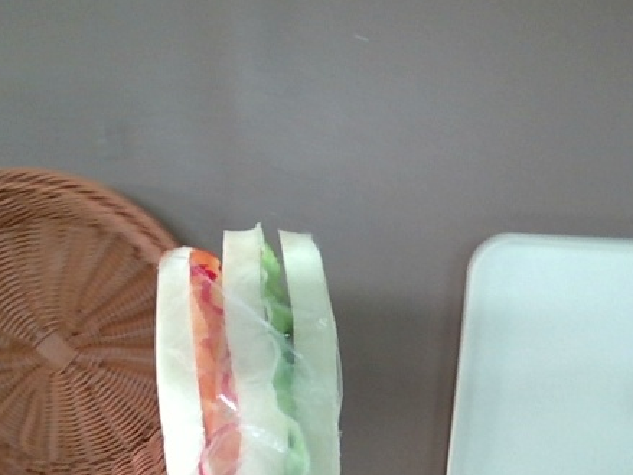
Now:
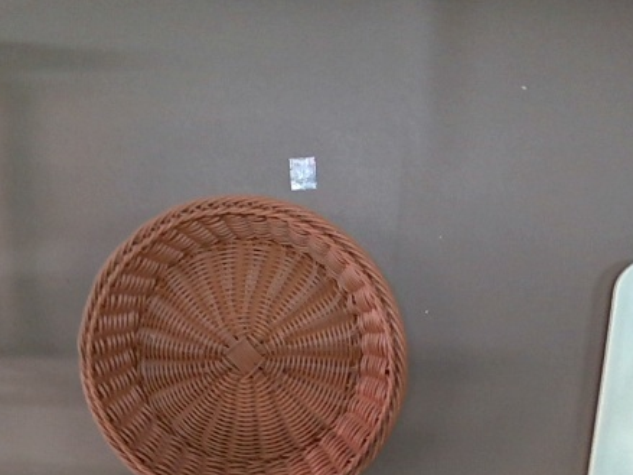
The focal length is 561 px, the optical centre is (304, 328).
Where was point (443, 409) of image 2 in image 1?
hidden
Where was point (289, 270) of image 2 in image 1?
[101, 253]
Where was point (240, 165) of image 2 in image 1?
[40, 131]
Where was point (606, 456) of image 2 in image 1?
[464, 454]
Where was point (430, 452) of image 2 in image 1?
hidden
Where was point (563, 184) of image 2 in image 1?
[408, 150]
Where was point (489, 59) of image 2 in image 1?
[319, 4]
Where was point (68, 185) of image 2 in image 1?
out of view
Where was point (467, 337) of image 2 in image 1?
hidden
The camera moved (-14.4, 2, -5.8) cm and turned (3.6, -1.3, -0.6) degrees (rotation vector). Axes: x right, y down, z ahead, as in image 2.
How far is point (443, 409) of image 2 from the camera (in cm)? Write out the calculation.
Match in image 1: hidden, so can't triangulate
Estimated depth ≈ 55.3 cm
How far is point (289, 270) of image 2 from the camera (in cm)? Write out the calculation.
Match in image 1: (101, 253)
Lens distortion: small
Corrected for the turn = (101, 253) rotated by (-3.6, 1.3, 0.6) degrees = (117, 287)
Parallax in x = 117 - 289 = -172 px
Pixels from centre = 117 - 304 = -187 px
Depth = (focal length × move right - pixels from centre × move ahead) / parallax = (561 × (-14.4) - (-187) × (-5.8)) / (-172) = (-8078.4 - 1084.6) / (-172) = -9163 / (-172) = 53.3 cm
